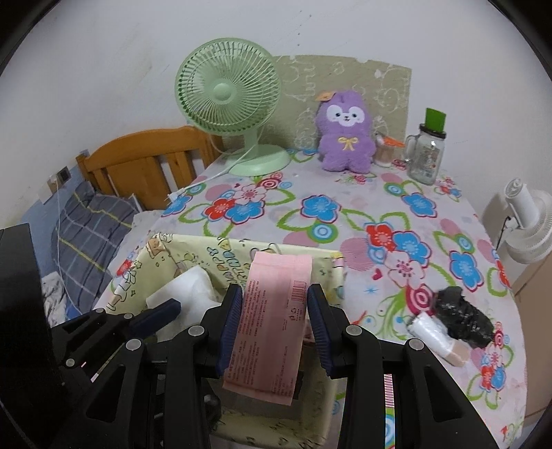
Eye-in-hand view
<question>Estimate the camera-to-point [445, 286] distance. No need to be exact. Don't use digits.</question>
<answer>two hundred twenty-five millimetres</answer>
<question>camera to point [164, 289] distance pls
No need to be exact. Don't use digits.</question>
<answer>one hundred seventy millimetres</answer>
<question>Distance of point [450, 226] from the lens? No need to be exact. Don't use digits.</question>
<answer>three hundred eight millimetres</answer>
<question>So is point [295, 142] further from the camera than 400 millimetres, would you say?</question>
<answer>yes</answer>
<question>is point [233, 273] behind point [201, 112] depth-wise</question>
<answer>no</answer>
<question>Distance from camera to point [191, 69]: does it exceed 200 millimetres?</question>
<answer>yes</answer>
